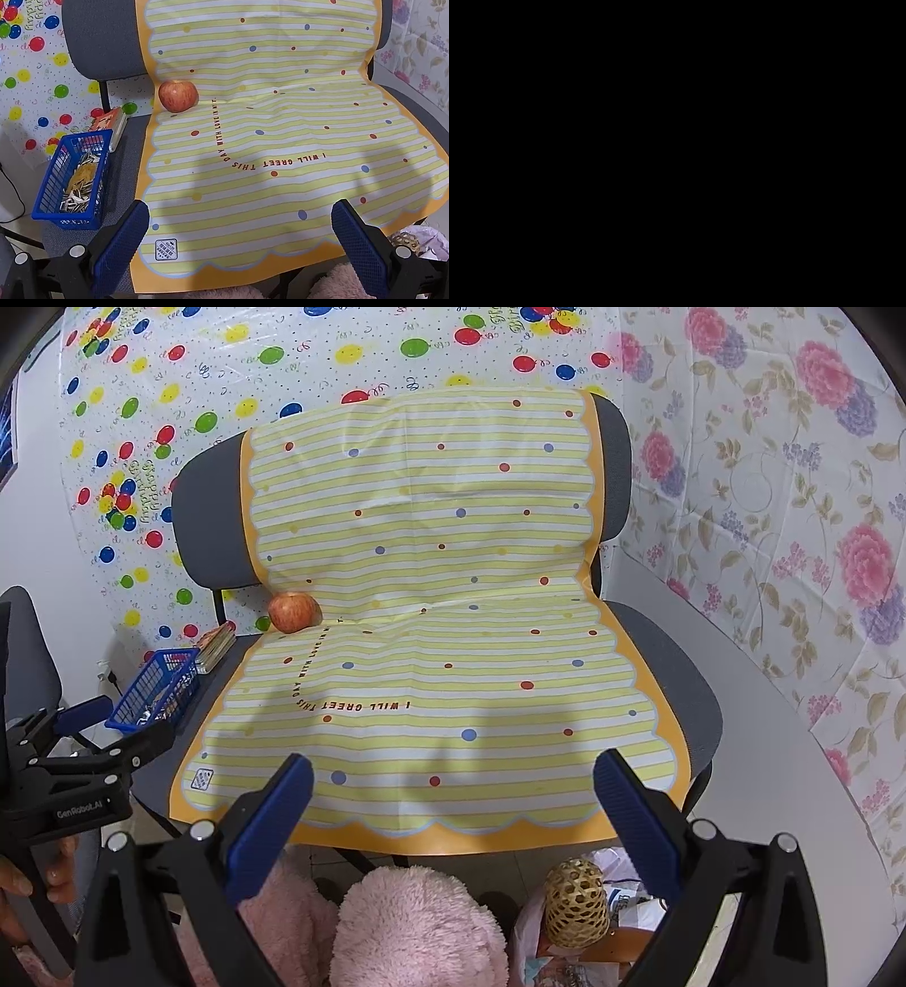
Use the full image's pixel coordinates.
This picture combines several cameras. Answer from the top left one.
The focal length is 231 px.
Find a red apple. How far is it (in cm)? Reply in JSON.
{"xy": [178, 95], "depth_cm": 44.7}
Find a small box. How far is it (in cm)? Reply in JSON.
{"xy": [108, 121], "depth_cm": 41.0}
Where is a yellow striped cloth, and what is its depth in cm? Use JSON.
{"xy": [267, 123], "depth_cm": 41.4}
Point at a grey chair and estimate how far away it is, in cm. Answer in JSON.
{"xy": [99, 33], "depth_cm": 37.7}
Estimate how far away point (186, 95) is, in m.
0.456
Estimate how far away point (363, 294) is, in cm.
20.2
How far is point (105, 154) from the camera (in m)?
0.303
